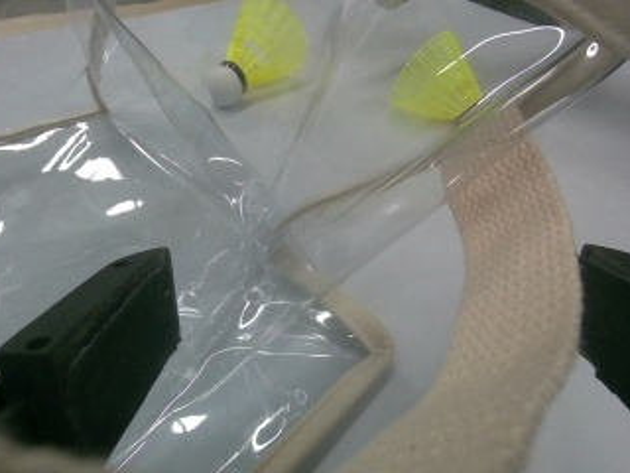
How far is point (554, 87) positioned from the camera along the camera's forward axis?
100mm

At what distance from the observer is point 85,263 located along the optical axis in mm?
189

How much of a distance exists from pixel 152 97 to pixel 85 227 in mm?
135

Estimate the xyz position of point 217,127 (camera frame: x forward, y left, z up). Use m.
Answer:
(0.282, 0.064, 0.072)

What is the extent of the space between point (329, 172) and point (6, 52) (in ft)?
0.89

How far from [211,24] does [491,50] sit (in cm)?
29.1

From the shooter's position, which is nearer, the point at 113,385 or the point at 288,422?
the point at 113,385

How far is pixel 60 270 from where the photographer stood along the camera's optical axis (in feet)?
0.61

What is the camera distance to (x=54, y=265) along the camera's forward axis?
0.613 feet

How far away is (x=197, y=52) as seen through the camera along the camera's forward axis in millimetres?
366

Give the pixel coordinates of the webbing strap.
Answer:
(512,296)

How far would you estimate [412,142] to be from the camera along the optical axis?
0.960 ft

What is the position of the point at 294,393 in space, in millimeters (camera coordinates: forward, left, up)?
(153, 7, -56)

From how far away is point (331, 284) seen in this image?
0.639ft

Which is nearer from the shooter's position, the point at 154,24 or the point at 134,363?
the point at 134,363

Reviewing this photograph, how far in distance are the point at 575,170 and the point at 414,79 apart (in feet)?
0.42

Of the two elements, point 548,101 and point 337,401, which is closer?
point 548,101

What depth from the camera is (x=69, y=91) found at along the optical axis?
29.6cm
